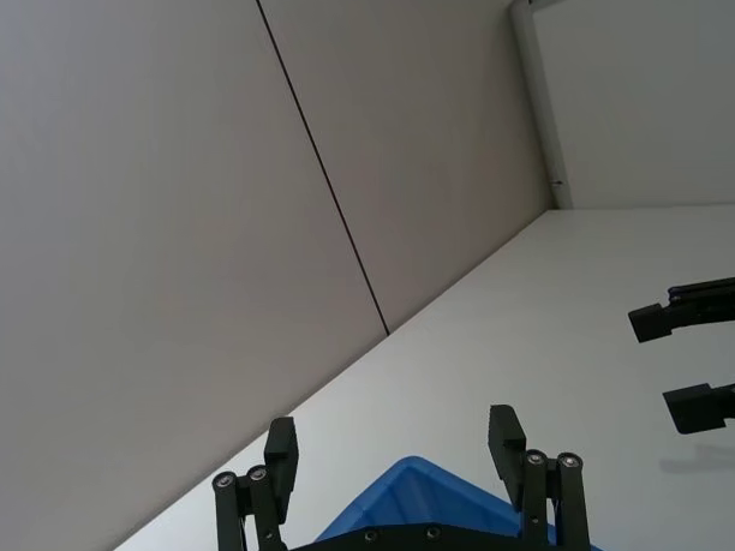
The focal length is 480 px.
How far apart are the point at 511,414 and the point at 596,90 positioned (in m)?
0.66

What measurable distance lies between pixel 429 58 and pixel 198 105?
1.092 feet

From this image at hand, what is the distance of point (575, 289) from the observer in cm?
58.2

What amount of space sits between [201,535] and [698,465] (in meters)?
0.41

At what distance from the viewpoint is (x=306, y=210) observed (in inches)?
21.83

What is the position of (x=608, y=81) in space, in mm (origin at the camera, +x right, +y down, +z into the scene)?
(342, -276, 662)

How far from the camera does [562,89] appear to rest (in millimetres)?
711

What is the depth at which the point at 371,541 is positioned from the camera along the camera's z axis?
128mm

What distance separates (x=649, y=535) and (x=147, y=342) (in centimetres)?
43.4

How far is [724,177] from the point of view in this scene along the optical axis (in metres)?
0.62

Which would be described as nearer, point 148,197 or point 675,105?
point 148,197

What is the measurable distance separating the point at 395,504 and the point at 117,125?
398 mm

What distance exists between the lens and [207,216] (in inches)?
19.08

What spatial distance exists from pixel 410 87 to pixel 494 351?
36.2 centimetres

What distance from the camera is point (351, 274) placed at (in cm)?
60.0

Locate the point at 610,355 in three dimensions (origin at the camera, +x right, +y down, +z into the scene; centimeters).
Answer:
(23.8, 7.9, 46.2)

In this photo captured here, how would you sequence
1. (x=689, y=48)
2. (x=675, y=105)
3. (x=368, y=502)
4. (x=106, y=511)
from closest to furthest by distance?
1. (x=368, y=502)
2. (x=106, y=511)
3. (x=689, y=48)
4. (x=675, y=105)

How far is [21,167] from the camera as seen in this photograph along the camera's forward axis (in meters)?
0.39

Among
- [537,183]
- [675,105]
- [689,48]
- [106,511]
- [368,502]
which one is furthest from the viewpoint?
[537,183]

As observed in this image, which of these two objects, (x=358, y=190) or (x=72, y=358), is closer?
(x=72, y=358)

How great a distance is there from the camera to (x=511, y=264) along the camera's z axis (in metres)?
0.70

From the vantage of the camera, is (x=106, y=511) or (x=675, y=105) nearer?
(x=106, y=511)

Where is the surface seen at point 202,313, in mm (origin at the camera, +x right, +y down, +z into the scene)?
(-170, 40, 488)
